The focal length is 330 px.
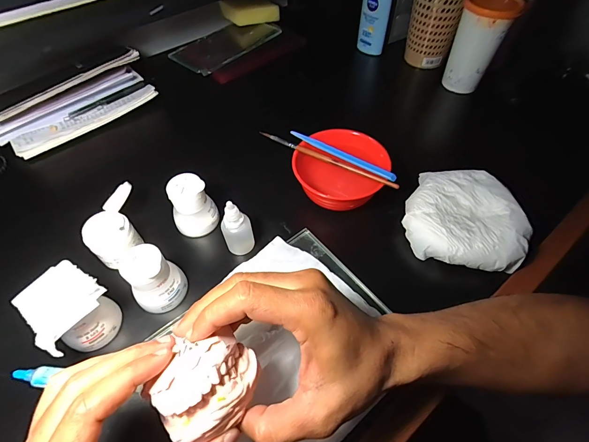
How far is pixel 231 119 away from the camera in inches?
22.62

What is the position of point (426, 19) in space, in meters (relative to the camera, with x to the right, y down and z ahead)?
(0.209, -0.319, 0.518)

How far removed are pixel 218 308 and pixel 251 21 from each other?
0.637 m

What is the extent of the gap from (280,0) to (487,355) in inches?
30.53

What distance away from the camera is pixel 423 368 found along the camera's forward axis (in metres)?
0.223

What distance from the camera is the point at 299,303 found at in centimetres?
19.3

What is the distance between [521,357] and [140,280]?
0.314 m

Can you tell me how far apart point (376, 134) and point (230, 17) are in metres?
0.376

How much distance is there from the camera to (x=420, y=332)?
0.235 meters

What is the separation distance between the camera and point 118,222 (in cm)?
33.4

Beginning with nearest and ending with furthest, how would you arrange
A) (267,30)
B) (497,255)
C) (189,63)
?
(497,255), (189,63), (267,30)

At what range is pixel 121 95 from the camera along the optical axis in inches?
20.13

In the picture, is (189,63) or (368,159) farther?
(189,63)

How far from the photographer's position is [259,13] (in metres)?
0.646

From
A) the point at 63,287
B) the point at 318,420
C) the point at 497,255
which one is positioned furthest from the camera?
the point at 497,255

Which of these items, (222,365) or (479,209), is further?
(479,209)

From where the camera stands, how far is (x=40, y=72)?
1.725 feet

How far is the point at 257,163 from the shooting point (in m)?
0.582

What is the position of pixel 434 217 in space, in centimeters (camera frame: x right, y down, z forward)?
(14.9, -0.4, 34.7)

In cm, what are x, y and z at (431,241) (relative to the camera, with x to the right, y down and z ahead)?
(14.3, 2.1, 34.1)

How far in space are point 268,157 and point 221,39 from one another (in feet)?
0.847

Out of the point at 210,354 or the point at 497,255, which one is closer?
the point at 210,354

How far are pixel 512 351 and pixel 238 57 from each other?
57.8cm
